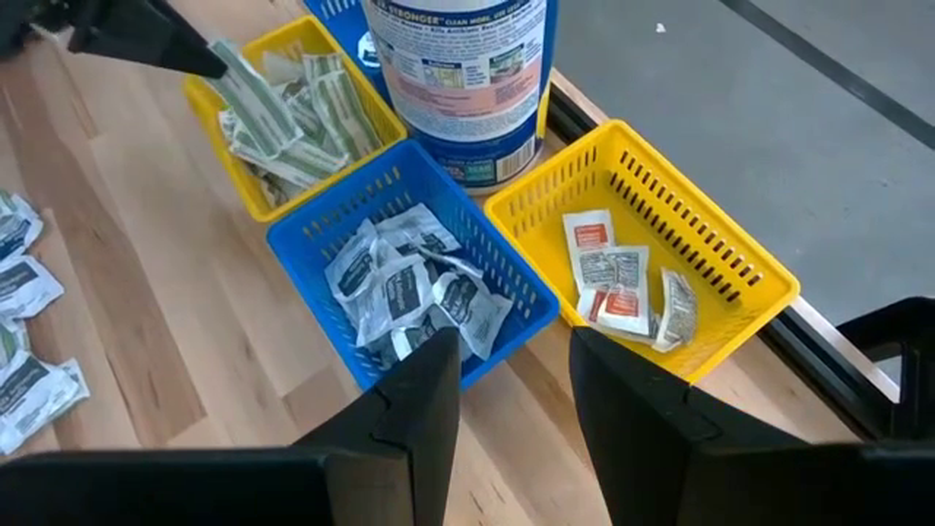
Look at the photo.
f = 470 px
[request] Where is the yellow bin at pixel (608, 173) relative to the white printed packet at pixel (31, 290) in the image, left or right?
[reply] right
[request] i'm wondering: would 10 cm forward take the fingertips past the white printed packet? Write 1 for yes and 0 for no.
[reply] 0
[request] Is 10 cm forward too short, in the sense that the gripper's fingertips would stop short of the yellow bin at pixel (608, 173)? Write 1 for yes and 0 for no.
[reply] 1
